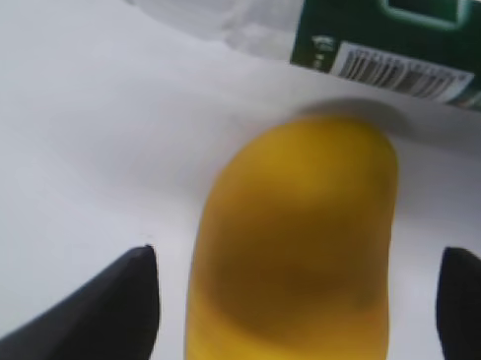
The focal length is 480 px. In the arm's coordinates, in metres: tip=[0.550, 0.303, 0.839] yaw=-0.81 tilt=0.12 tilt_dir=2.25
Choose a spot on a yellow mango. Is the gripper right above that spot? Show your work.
Yellow mango: at (288, 323)
Spot straight below the gripper: (300, 266)
Error right in the picture ≈ -0.002 m
Error up in the picture ≈ -0.014 m
Picture right, in the arm's axes = (cos(yaw), sin(yaw)) = (cos(-0.81), sin(-0.81)) = (0.689, -0.724)
Picture up, in the arm's axes = (-sin(yaw), cos(yaw)) = (0.724, 0.689)
Move = error right × picture right + error up × picture up = -0.002 × (0.689, -0.724) + (-0.014) × (0.724, 0.689) = (-0.012, -0.008) m
New position = tip + move = (0.550, 0.303) + (-0.012, -0.008) = (0.538, 0.295) m
Distance to move = √((-0.012)² + (-0.008)²) = 0.014 m
Lined up (within 0.02 m)? 0.014 < 0.02, so yes
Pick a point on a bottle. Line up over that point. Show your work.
Bottle: at (472, 22)
Spot straight below the gripper: (300, 266)
Error right in the picture ≈ 0.035 m
Error up in the picture ≈ 0.066 m
Picture right, in the arm's axes = (cos(yaw), sin(yaw)) = (cos(-0.81), sin(-0.81)) = (0.689, -0.724)
Picture up, in the arm's axes = (-sin(yaw), cos(yaw)) = (0.724, 0.689)
Move = error right × picture right + error up × picture up = 0.035 × (0.689, -0.724) + 0.066 × (0.724, 0.689) = (0.072, 0.020) m
New position = tip + move = (0.550, 0.303) + (0.072, 0.020) = (0.622, 0.323) m
Distance to move = √(0.072² + 0.020²) = 0.075 m
Lined up to begin with (within 0.02 m)? 0.075 ≥ 0.02, so no
